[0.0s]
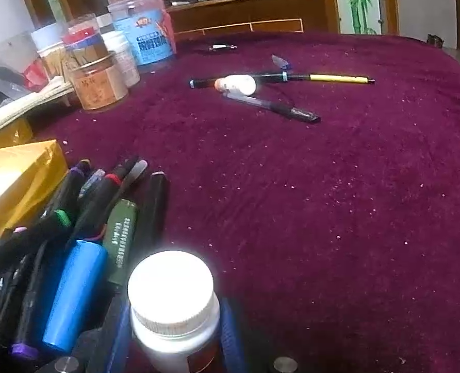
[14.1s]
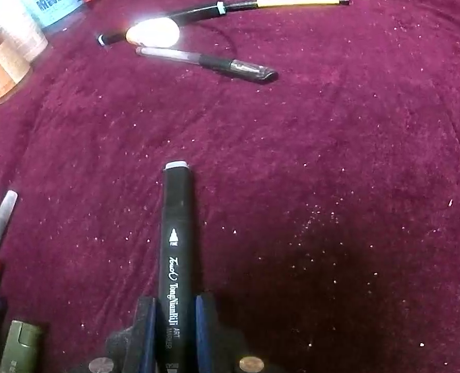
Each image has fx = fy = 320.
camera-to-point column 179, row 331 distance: 4.2 in.
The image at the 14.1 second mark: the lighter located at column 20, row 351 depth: 4.4 in.
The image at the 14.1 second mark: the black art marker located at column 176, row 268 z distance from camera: 4.9 in.
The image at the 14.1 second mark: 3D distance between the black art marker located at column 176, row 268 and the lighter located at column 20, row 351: 3.6 in.
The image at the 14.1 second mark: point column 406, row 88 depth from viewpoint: 7.2 in.
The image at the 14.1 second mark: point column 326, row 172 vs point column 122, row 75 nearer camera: Point column 326, row 172.
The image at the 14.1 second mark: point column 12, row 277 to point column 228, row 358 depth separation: 2.8 in.
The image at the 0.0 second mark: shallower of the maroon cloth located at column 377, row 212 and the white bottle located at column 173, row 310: The white bottle.
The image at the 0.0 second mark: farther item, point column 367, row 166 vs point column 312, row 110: Point column 312, row 110.
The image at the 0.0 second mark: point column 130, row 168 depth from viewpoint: 11.0 in.
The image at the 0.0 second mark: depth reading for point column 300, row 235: 8.1 in.
